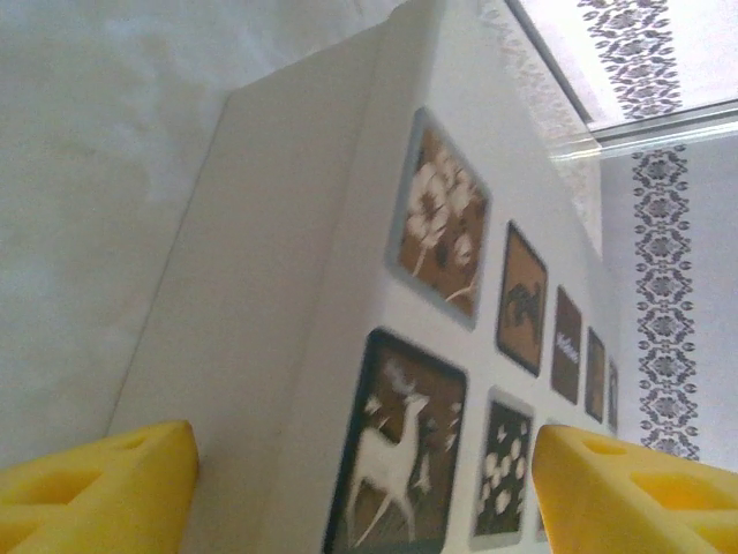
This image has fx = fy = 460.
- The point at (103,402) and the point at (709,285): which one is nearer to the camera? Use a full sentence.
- From the camera's viewpoint, the closer of the point at (103,402) and the point at (709,285) is the point at (103,402).
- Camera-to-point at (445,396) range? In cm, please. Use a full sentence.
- The camera sees the point at (445,396) at a depth of 9.8 cm.
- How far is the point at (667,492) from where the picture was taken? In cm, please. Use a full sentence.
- The point at (667,492) has a depth from the camera of 7.2 cm.
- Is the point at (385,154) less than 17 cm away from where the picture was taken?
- yes
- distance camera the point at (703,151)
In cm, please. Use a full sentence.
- The point at (703,151) appears at a camera distance of 66.0 cm.
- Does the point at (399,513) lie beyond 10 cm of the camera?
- no
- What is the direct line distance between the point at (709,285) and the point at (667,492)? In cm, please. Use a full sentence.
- A string stretched from the point at (709,285) to the point at (667,492) would measure 72.9 cm.
